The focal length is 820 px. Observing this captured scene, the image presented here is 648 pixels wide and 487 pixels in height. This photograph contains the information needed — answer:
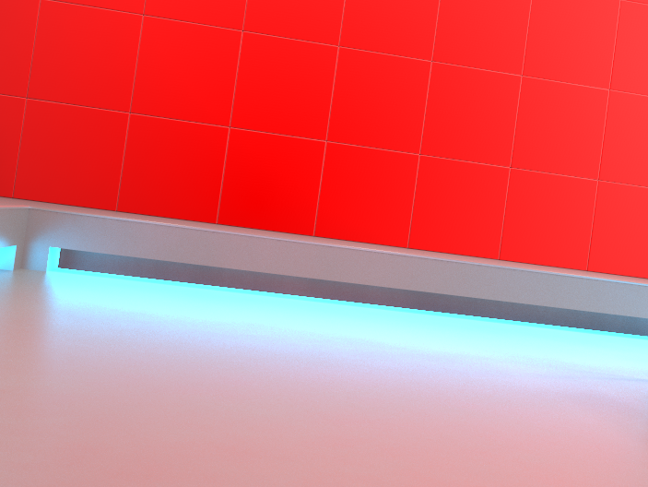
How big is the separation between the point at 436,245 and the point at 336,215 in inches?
21.8

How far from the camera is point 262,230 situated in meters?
4.23

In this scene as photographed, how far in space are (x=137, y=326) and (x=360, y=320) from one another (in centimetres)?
99

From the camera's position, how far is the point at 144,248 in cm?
340

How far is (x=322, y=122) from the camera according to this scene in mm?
4230

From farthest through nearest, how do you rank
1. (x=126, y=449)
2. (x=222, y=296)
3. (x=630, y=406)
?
1. (x=222, y=296)
2. (x=630, y=406)
3. (x=126, y=449)

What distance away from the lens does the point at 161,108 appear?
4.16m

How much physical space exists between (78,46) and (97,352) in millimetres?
2629

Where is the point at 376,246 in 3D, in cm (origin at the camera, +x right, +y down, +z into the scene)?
(25, 2, 395)

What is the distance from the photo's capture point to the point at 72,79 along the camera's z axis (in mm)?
4120

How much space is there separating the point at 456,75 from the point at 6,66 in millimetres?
2274

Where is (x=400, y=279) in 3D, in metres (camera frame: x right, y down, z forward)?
(0.33, 0.15, 3.49)

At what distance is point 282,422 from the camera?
58.4 inches

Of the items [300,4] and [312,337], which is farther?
[300,4]

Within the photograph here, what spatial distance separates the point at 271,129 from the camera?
421cm

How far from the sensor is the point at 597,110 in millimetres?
4346

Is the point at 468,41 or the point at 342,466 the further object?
the point at 468,41

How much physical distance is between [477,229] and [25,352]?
292 centimetres

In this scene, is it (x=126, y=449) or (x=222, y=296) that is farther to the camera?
(x=222, y=296)

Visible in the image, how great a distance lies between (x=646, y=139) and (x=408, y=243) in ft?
4.74

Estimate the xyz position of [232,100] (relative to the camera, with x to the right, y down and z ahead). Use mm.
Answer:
(-466, -730, 4188)

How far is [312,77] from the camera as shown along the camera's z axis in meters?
4.21

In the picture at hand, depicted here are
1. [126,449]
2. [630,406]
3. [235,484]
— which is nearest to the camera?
[235,484]
